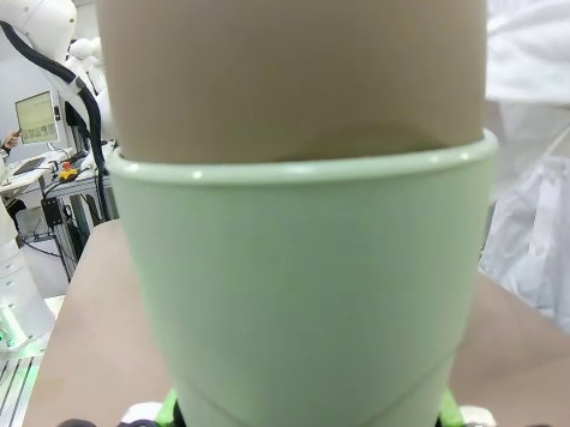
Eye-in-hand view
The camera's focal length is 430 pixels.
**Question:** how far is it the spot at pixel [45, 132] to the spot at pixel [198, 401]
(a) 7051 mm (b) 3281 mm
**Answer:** b

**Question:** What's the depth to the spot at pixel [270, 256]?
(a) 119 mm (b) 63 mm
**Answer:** b

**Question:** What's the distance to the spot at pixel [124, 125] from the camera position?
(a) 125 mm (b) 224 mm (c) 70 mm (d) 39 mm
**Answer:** c

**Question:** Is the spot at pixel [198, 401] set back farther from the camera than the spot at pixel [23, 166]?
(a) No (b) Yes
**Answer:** a

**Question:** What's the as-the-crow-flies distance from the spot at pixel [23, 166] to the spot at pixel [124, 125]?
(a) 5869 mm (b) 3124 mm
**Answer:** b

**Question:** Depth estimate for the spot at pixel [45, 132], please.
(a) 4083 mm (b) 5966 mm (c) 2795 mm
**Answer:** c

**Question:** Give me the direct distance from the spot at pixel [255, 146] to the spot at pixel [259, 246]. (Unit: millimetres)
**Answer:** 14 mm

